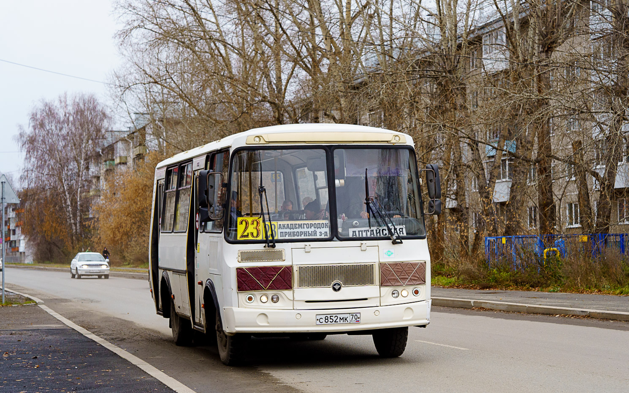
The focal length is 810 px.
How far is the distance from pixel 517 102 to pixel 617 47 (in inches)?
115

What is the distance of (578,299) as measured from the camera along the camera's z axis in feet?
58.8

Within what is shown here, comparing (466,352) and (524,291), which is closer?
(466,352)

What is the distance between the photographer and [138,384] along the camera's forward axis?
8.50 meters

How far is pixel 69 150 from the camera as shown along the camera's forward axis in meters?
74.2

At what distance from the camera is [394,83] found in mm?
24547

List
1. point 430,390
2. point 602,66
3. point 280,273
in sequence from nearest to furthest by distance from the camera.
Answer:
1. point 430,390
2. point 280,273
3. point 602,66

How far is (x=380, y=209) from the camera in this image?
32.0 feet

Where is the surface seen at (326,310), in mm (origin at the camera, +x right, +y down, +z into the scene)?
(132, 1292, 9227)

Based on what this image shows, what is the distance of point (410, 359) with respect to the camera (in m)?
10.1

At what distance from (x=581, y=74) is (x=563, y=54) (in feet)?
3.41

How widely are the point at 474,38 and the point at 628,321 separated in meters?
13.3

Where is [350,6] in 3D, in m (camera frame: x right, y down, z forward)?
(1.33, -7.09, 30.33)

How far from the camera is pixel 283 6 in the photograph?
3142cm

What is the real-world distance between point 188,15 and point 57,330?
68.3ft

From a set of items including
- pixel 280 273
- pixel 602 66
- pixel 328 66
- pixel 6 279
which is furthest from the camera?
pixel 6 279

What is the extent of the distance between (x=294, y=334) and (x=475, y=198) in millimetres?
18211

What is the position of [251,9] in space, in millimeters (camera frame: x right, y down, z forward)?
(-2368, -7048, 30625)

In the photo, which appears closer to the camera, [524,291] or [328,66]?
[524,291]

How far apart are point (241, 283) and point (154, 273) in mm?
4962

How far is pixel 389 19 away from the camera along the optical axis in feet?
89.1

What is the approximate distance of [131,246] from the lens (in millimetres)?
61719

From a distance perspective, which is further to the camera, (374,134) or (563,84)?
(563,84)
